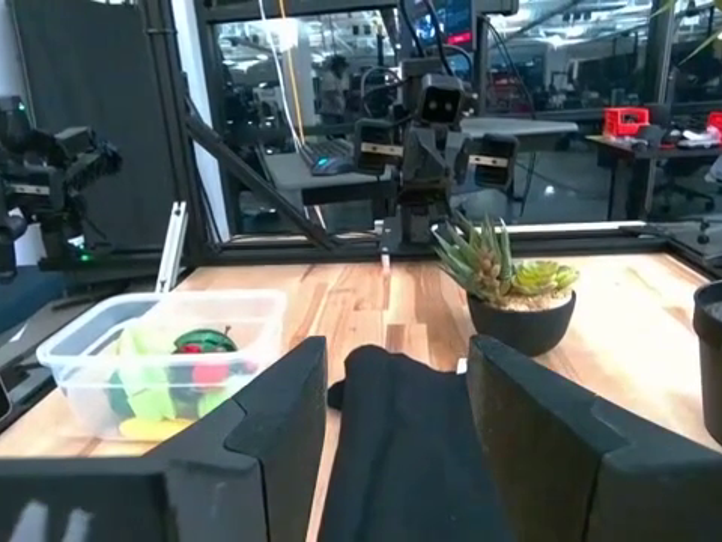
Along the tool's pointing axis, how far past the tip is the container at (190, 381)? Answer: That'd be 8.0 inches.
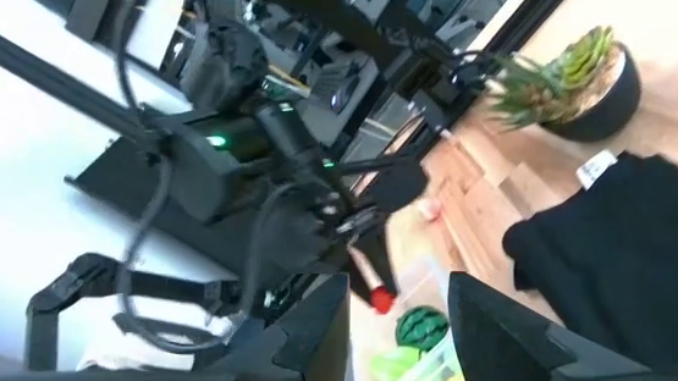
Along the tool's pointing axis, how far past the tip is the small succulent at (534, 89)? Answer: That'd be 12.3 inches.
